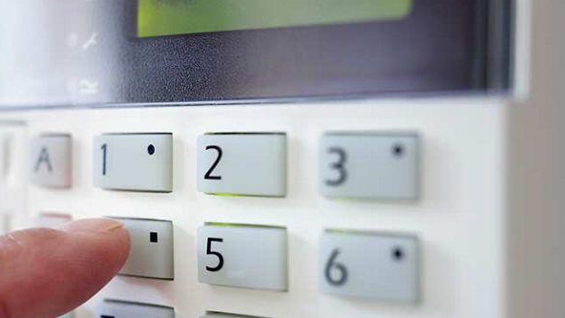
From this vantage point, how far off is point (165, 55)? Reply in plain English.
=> The z-distance from the camera to point (165, 55) is 0.174 m.
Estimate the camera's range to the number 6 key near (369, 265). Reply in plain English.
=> The range from the camera to the number 6 key near (369, 265) is 0.152 m.
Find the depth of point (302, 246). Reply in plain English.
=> Point (302, 246) appears at a camera distance of 0.159 m.
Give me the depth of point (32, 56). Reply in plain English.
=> The range from the camera to point (32, 56) is 0.190 m.
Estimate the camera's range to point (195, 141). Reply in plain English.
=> The estimated depth of point (195, 141) from the camera is 0.167 m.
